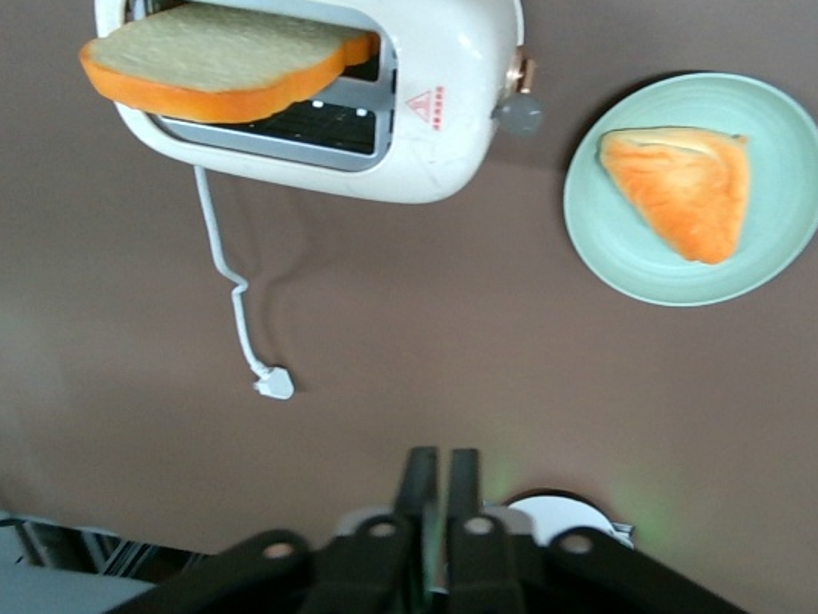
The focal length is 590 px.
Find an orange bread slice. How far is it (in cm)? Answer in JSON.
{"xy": [683, 175], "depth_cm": 43.2}
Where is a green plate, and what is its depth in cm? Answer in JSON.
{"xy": [611, 236], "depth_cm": 50.5}
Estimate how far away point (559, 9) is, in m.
0.429
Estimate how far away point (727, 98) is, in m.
0.436
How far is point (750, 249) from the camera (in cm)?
49.4
